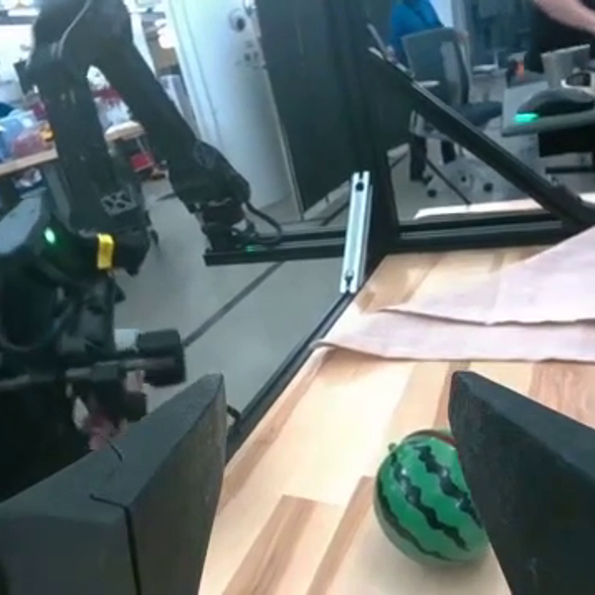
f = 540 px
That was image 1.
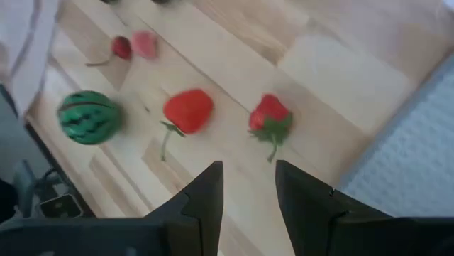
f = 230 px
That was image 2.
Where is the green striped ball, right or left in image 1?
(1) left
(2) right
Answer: 2
